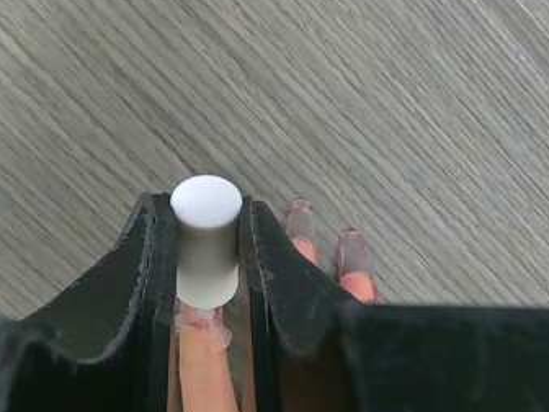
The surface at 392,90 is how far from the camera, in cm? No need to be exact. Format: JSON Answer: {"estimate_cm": 19}
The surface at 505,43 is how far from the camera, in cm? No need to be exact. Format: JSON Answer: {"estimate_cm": 19}
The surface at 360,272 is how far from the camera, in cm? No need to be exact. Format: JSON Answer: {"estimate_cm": 19}
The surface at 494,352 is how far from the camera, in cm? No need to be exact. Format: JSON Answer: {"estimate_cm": 4}
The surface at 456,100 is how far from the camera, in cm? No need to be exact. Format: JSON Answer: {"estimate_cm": 19}
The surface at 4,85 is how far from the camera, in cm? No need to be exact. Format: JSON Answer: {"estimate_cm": 17}
